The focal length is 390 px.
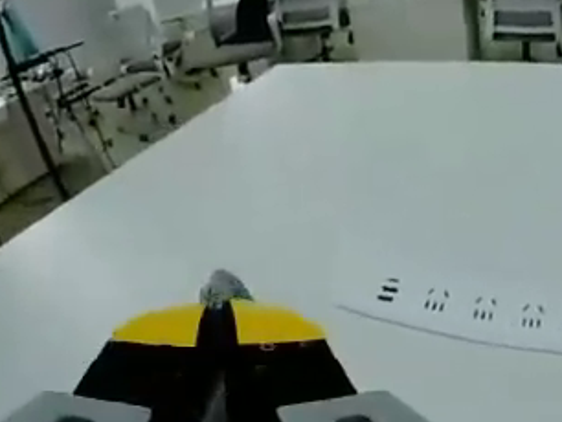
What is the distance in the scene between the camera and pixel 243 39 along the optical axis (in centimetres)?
243.3

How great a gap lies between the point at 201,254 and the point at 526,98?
53.6 centimetres

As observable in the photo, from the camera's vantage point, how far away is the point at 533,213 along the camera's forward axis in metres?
0.336

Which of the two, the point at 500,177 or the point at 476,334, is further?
the point at 500,177

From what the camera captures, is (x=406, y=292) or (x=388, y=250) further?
(x=388, y=250)

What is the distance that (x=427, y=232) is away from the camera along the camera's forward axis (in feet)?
1.192

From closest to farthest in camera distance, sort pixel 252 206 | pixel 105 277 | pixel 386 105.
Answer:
1. pixel 105 277
2. pixel 252 206
3. pixel 386 105

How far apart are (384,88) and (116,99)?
2.418 meters

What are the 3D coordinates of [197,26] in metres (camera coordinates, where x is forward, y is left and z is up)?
(3.037, 0.695, 1.590)

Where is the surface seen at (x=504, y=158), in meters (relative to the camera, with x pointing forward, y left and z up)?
(0.419, -0.276, 0.048)

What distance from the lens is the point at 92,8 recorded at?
153.46 inches

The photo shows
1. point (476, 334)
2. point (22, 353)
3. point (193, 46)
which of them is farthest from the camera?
point (193, 46)

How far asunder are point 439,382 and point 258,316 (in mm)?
199

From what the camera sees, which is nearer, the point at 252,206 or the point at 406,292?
the point at 406,292

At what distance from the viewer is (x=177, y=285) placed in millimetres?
372

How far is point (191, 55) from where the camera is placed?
9.556ft

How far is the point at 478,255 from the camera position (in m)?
0.320

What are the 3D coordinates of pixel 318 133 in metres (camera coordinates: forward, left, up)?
(0.584, -0.059, 0.117)

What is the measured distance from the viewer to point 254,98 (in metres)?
0.771

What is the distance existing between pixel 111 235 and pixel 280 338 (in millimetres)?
420

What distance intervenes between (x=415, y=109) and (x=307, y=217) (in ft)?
0.951

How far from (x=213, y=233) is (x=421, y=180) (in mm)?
243

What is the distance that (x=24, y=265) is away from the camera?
16.90 inches
